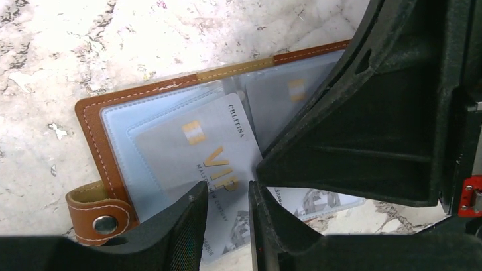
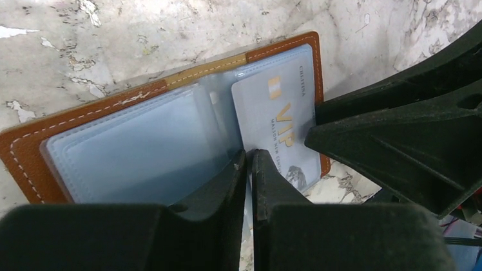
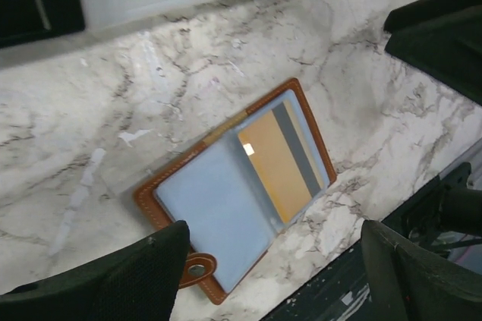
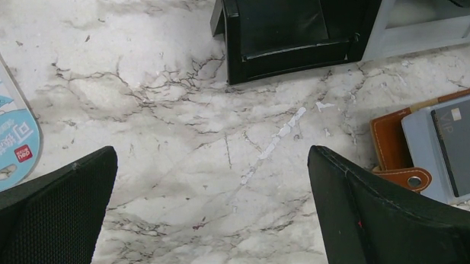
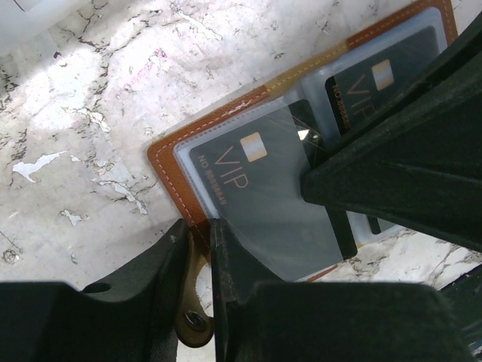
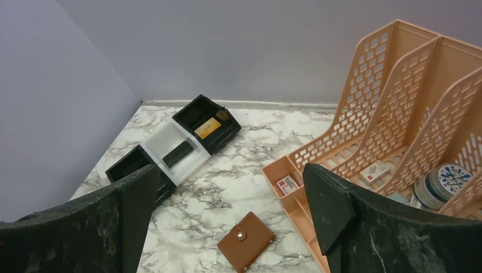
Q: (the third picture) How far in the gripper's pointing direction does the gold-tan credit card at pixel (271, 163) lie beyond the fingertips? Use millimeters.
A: 93 millimeters.
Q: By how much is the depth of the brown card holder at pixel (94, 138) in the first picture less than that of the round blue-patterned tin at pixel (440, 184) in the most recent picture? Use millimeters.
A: 267 millimeters.
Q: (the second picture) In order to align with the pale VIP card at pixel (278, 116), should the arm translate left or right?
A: Right.
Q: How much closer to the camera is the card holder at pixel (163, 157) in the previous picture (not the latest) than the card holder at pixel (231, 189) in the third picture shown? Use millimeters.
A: 91 millimeters.
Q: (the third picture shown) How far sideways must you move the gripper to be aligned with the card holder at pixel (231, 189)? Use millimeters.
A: Left by 33 millimeters.
